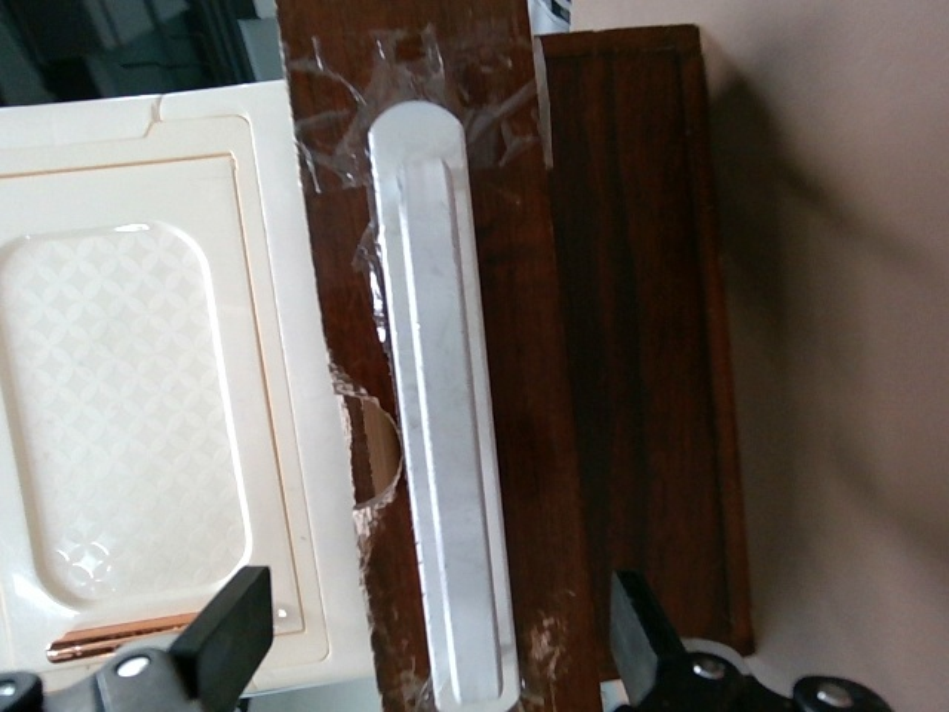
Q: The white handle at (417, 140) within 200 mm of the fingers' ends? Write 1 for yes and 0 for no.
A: 1
